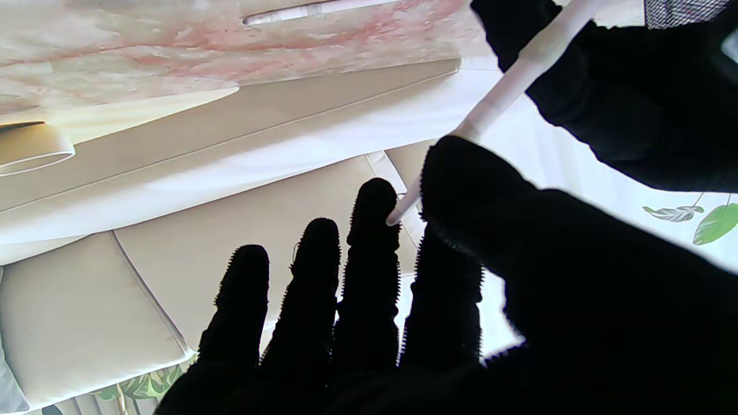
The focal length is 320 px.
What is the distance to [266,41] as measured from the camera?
1.077 feet

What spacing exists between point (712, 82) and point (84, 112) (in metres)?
0.61

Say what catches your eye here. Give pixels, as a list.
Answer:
- brush (507, 91)

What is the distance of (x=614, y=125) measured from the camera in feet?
0.38

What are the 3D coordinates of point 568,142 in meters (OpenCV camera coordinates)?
(0.421, -0.127, 0.626)

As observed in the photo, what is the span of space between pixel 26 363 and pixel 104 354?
0.10m

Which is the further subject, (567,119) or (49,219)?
(49,219)

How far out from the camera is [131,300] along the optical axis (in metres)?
0.44

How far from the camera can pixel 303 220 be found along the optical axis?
0.49 meters

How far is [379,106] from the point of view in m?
0.52

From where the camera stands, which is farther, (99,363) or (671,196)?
(671,196)

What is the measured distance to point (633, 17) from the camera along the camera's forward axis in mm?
458

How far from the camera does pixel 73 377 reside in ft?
1.38

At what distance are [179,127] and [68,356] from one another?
0.35 meters

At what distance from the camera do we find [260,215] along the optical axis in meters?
0.48

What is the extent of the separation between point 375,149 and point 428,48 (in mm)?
165

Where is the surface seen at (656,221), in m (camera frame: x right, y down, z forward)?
(0.670, 0.033, 0.699)

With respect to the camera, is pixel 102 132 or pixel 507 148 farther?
pixel 507 148
